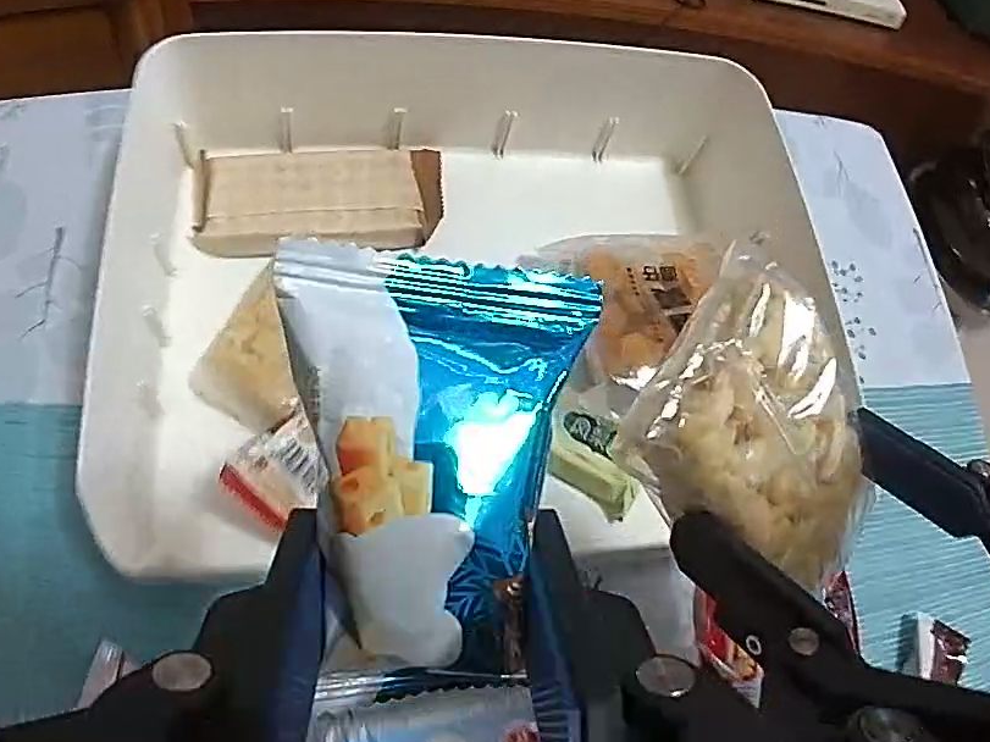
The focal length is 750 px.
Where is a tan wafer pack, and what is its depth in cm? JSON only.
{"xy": [313, 201], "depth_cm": 37.9}
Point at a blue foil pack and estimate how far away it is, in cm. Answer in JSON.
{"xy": [477, 397], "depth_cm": 10.6}
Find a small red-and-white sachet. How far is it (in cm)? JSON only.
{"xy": [270, 476], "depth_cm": 29.7}
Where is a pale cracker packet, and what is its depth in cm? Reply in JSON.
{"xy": [239, 360], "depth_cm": 32.8}
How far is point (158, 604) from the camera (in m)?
0.309
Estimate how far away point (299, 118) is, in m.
0.383
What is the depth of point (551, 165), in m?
0.419
